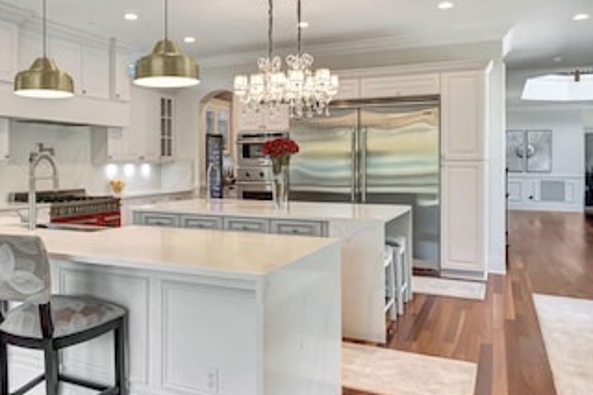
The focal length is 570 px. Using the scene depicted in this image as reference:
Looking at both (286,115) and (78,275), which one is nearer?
(78,275)

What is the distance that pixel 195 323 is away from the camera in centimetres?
245

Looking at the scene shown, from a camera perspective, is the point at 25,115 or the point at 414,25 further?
the point at 414,25

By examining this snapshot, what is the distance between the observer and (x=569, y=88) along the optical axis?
47.0 ft

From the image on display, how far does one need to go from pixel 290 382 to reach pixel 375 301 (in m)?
1.88

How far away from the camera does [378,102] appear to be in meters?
6.84

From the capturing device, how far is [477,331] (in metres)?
4.65

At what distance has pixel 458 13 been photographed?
6.07 m

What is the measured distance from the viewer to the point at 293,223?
432 cm

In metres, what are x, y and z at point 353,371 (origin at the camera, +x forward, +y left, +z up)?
(3.62, -0.32, -1.07)

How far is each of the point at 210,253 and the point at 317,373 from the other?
0.79 metres

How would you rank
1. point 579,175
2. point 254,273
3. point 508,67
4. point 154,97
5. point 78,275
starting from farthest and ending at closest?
point 579,175, point 508,67, point 154,97, point 78,275, point 254,273

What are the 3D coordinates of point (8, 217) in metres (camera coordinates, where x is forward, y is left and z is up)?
(4.79, 2.61, -0.19)

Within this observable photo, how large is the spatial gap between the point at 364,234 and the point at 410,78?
3.12 m

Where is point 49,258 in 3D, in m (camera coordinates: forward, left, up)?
(2.33, 1.07, -0.27)

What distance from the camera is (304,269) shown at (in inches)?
101

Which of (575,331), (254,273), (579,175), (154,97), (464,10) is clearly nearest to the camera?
(254,273)

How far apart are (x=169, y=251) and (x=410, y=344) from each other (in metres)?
2.31

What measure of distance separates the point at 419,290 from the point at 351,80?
8.27 feet

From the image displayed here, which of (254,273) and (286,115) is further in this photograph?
(286,115)

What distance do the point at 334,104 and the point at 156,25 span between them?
2.32m

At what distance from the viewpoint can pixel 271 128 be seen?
796cm

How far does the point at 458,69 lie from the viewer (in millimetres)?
6583
